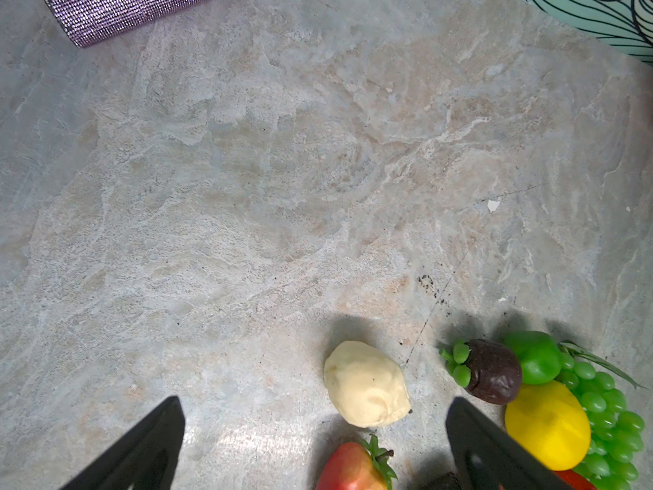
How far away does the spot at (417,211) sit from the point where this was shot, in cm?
About 33.3cm
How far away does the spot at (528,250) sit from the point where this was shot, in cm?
About 37.2cm
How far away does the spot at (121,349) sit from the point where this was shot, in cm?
About 23.4cm
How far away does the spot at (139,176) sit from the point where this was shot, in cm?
About 25.6cm
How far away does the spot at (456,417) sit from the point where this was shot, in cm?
About 9.0cm
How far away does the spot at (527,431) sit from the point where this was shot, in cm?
About 29.4cm
